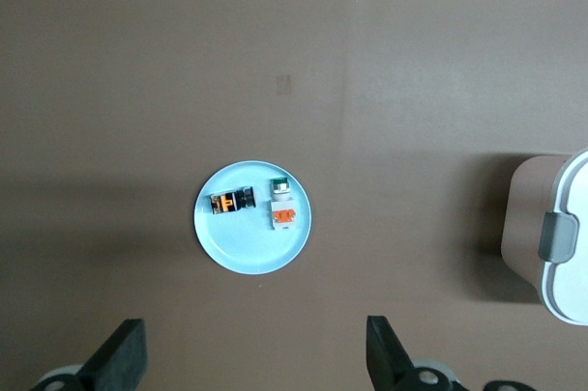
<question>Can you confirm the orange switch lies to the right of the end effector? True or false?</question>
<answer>False.</answer>
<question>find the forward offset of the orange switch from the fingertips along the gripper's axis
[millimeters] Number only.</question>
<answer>423</answer>
